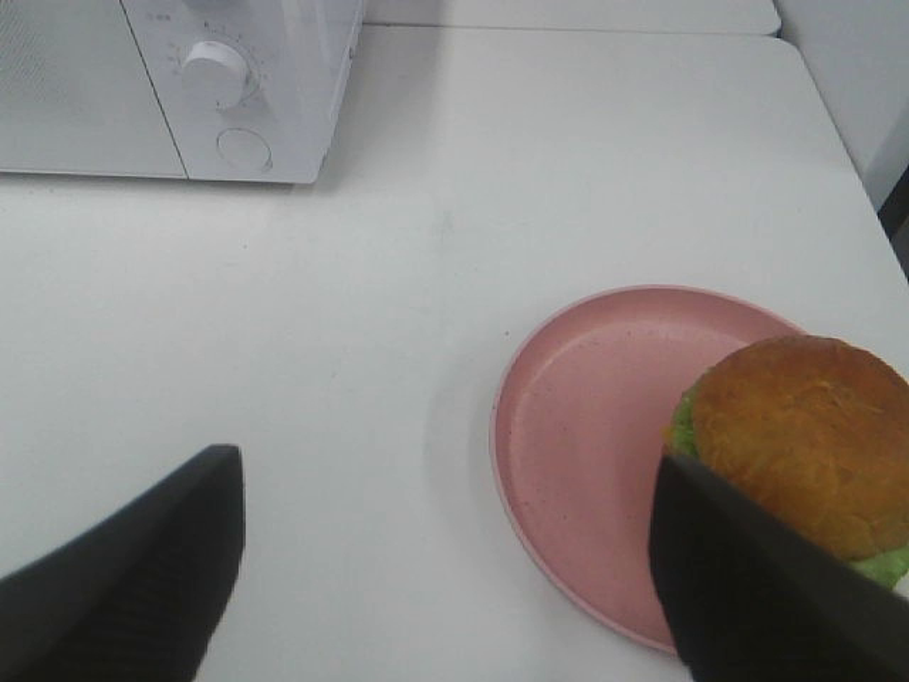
Prompt: how far are the fingertips from the burger?
Response: 20.7 cm from the fingertips.

Prompt: How far to the left or right of where the gripper is pointing is the plate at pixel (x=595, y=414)?
Response: Probably 8.4 cm to the right.

